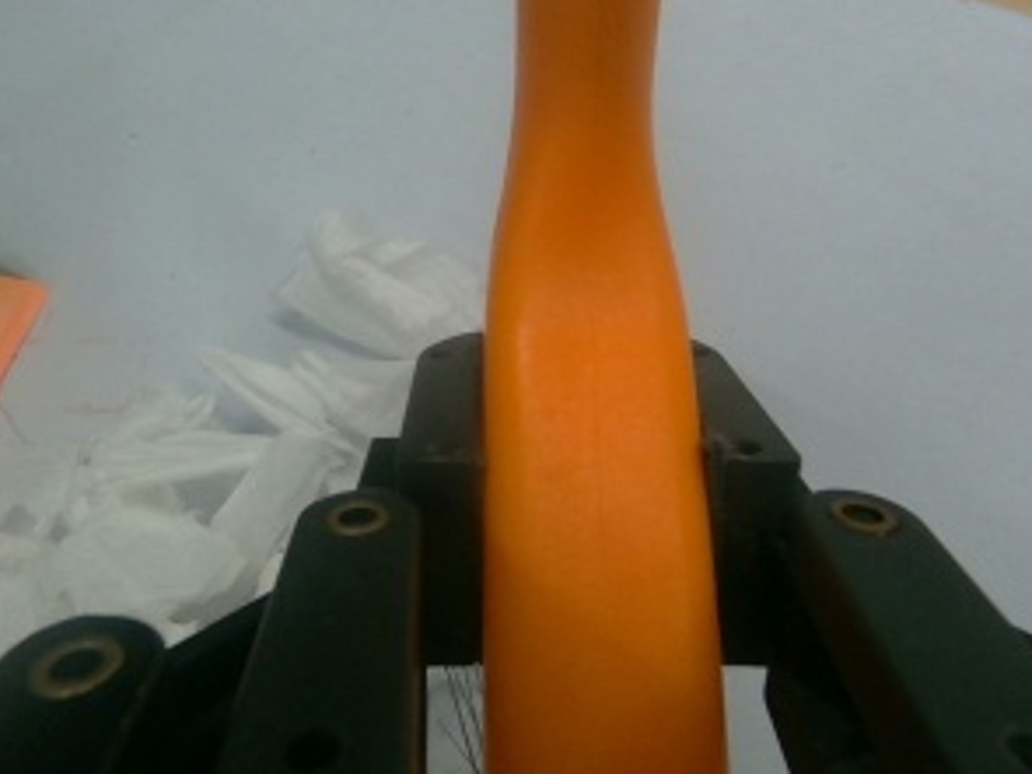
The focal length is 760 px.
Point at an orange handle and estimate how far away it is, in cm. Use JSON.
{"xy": [603, 618], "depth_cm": 7.0}
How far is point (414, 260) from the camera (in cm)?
20.0
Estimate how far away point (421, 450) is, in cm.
7.8
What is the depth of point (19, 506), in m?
0.190
